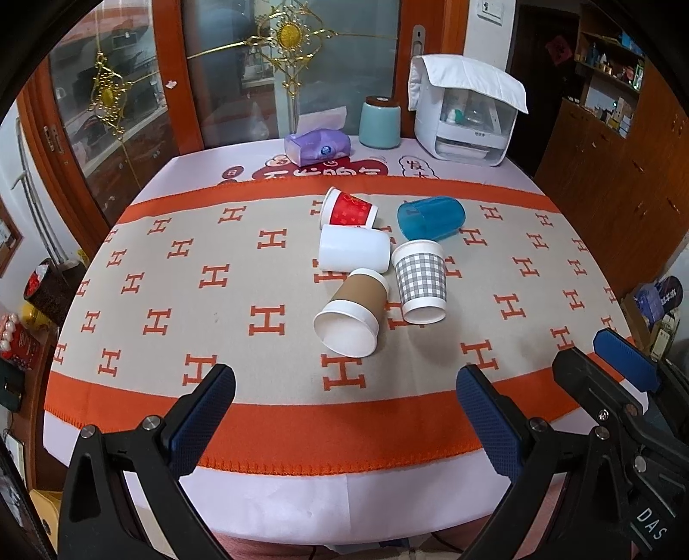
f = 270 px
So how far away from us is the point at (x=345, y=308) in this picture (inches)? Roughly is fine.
10 in
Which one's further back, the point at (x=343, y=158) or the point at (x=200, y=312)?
the point at (x=343, y=158)
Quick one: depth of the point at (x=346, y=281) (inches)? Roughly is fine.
12 in
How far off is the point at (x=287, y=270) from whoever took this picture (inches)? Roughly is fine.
15 in
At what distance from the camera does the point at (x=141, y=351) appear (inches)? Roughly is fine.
11 in
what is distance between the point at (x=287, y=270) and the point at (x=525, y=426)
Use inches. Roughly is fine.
14 in
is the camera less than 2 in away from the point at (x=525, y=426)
no
